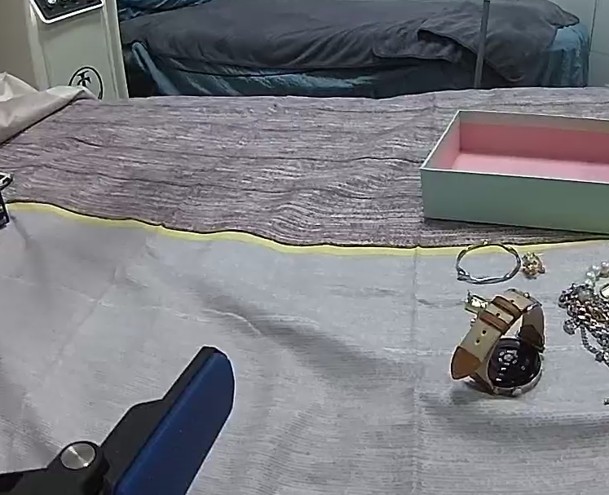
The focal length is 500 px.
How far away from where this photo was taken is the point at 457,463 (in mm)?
230

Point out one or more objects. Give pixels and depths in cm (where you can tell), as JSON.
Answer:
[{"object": "thin silver bangle", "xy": [487, 263]}, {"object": "tan strap", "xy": [484, 340], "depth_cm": 24.0}, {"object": "silver chain", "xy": [602, 336]}]

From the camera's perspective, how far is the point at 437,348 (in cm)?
29.8

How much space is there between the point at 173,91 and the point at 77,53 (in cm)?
42.6

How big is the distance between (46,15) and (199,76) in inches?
21.52

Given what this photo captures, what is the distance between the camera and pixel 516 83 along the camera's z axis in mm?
991

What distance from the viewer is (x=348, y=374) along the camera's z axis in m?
0.291

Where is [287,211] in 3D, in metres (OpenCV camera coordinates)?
(-0.016, -0.033, 0.470)

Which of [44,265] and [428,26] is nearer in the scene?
[44,265]

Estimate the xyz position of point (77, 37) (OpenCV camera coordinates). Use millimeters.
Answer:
(-634, -521, 1151)

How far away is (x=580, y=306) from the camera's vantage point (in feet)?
0.974

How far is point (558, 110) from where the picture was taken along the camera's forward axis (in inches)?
22.81

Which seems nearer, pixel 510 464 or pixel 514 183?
pixel 510 464

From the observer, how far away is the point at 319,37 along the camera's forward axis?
3.948 ft

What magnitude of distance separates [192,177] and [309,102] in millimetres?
266

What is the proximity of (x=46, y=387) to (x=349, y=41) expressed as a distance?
42.11 inches

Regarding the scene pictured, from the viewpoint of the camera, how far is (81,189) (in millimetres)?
543

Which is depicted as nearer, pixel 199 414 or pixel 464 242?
pixel 199 414
